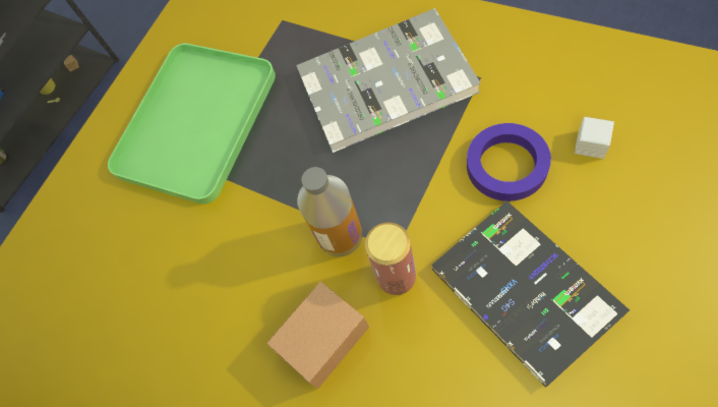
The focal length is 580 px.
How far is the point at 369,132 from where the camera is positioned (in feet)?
2.894

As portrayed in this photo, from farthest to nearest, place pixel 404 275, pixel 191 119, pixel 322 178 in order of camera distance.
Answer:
pixel 191 119 > pixel 404 275 > pixel 322 178

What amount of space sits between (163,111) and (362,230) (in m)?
0.413

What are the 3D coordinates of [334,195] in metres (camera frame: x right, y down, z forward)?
(-0.030, -0.009, 0.691)

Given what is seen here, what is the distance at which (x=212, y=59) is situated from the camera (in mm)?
999

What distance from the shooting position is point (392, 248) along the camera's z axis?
2.190 feet

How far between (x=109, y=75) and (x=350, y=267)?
1.650 m

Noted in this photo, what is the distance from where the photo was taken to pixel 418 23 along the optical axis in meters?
0.939

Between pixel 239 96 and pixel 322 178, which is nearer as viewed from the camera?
pixel 322 178

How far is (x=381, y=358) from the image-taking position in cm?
74.9

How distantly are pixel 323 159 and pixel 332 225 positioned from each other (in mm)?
197

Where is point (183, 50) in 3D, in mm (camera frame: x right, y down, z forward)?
(-311, -272, 1014)

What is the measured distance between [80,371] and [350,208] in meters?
0.453

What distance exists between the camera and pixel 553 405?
0.700 m

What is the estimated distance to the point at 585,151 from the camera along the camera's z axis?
32.22 inches

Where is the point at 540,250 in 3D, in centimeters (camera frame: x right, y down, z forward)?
(23.5, 6.1, 76.2)

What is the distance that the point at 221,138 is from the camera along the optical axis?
3.036ft

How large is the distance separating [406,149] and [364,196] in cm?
9.8

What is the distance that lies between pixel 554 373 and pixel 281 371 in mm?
341

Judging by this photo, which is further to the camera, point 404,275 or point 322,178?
point 404,275

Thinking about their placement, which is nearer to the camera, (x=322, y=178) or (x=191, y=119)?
(x=322, y=178)

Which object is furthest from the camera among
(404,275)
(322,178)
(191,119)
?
(191,119)

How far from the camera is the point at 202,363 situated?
2.551ft
